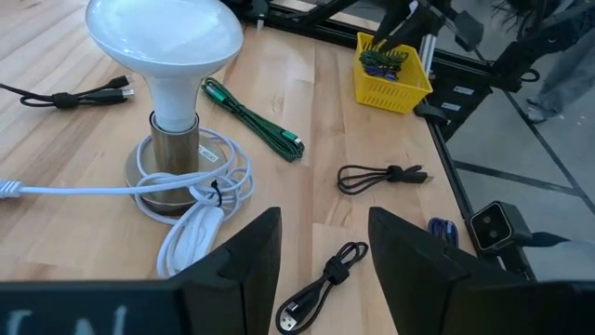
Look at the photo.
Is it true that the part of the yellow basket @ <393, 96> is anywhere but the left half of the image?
yes
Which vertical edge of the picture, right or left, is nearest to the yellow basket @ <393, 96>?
right
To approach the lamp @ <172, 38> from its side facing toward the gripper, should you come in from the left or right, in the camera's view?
right
